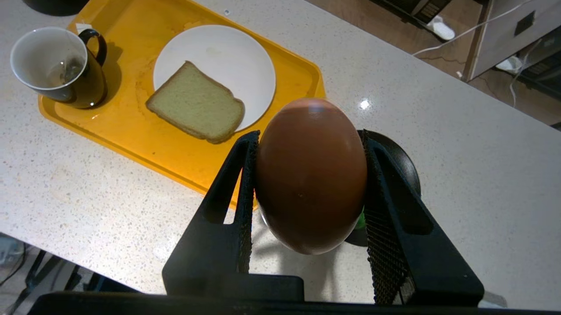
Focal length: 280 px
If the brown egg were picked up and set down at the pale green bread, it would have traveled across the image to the left.
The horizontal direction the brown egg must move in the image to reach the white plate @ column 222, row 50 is left.
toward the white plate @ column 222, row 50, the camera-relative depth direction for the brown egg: farther
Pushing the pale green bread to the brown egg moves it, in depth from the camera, closer
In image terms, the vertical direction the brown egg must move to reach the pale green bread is up.
